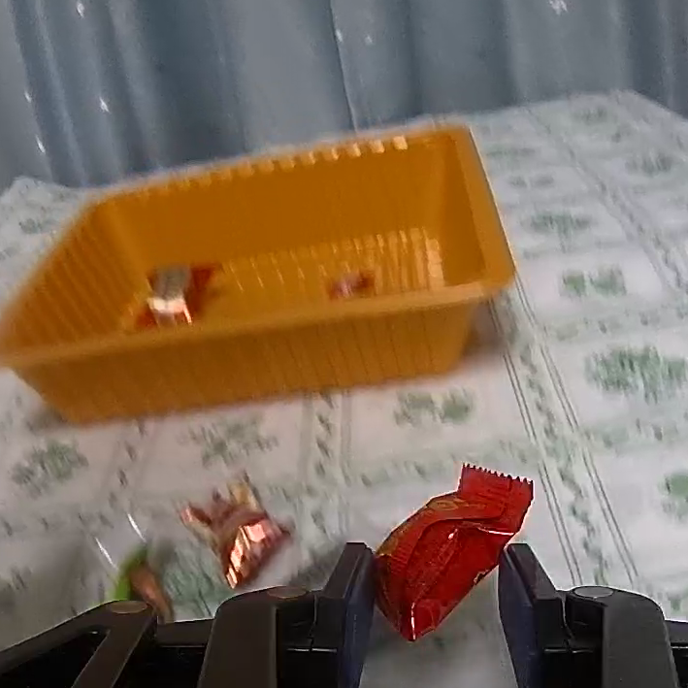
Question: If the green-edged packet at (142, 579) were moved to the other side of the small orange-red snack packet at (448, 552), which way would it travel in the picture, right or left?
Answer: Right

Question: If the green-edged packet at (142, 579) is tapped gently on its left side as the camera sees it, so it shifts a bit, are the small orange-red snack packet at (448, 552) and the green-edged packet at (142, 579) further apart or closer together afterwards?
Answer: Closer together

